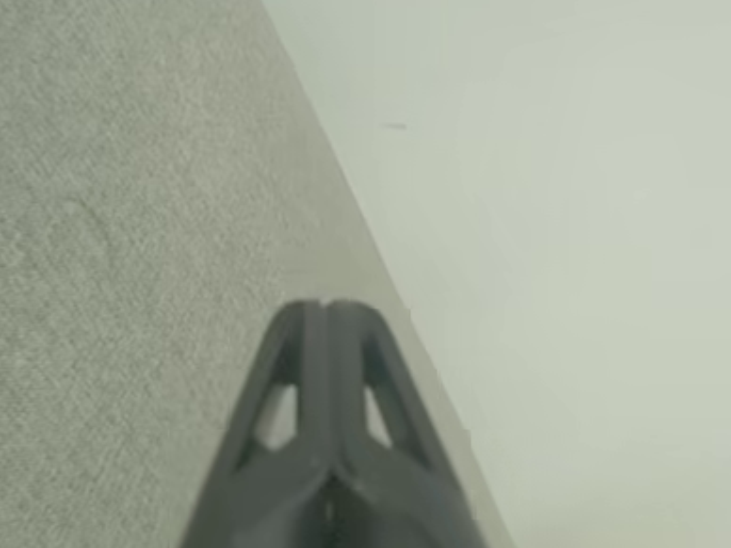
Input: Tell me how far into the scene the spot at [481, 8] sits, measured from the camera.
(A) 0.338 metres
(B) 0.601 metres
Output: B
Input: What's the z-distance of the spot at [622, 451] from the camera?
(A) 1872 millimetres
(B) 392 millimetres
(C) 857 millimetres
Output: C
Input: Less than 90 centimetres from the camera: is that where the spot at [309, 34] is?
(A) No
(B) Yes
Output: B
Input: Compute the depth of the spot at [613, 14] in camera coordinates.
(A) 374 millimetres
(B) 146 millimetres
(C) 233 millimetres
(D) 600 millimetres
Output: D
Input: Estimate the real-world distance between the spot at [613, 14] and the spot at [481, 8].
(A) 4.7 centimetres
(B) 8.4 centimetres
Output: B
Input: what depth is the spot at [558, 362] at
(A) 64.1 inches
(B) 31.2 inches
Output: B
